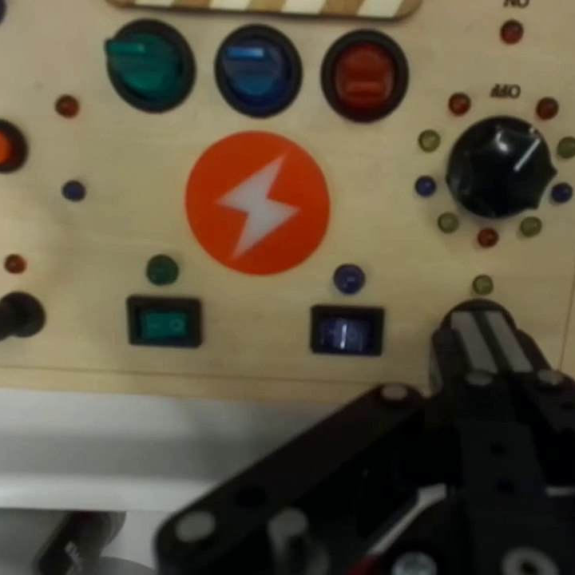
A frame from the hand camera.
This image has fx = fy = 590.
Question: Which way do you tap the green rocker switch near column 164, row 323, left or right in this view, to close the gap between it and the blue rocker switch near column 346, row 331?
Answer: Right.

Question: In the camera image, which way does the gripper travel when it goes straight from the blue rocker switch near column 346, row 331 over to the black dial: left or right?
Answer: Right.

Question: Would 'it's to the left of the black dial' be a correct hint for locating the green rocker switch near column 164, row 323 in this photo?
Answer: Yes.

